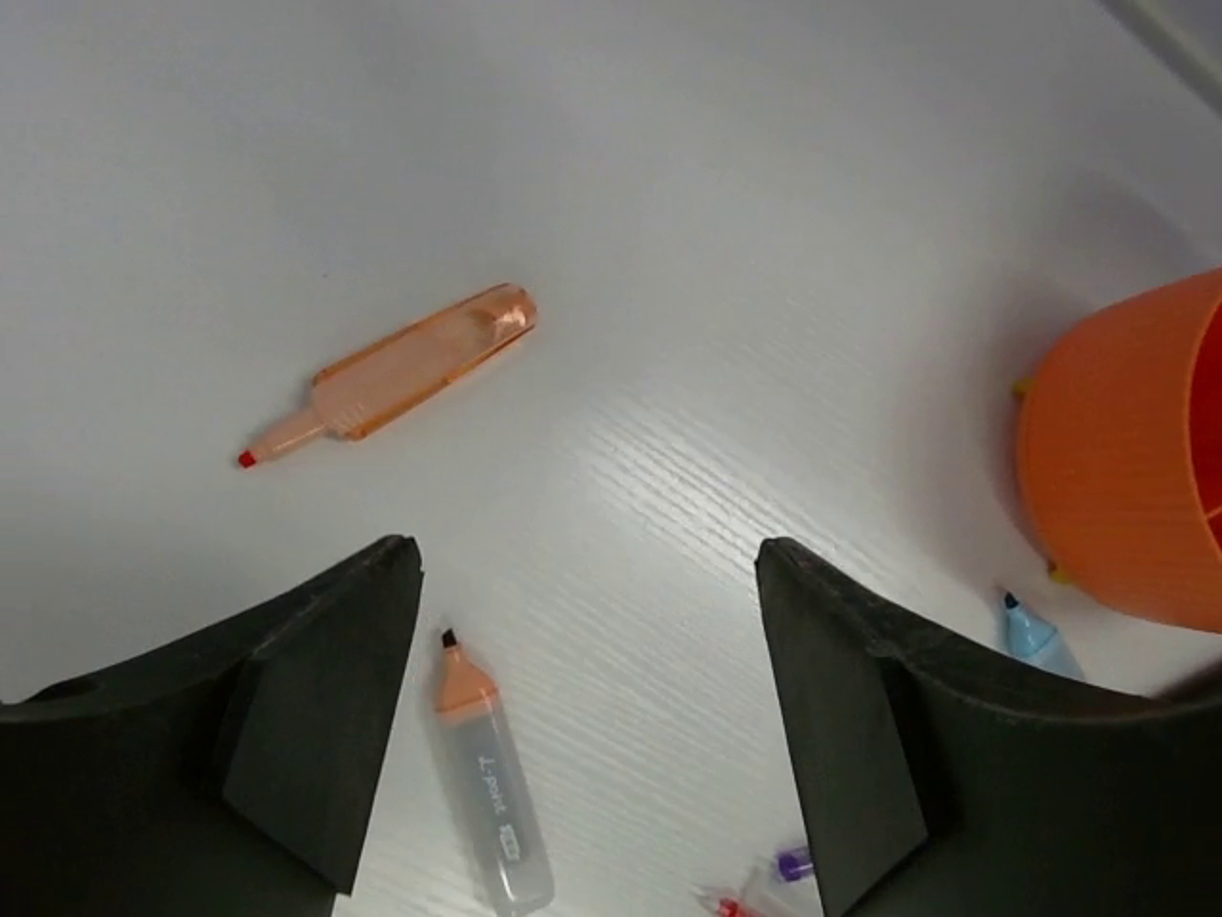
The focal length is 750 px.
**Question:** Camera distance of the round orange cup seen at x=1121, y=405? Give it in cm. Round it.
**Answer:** 27 cm

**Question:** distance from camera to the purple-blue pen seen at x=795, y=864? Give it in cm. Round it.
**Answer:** 30 cm

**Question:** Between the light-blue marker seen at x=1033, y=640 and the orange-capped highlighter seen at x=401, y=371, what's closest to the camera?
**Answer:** the orange-capped highlighter

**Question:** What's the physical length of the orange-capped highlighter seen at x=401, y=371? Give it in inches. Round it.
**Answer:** 5 in

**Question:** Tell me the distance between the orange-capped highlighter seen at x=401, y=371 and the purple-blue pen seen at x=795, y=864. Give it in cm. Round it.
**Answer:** 24 cm

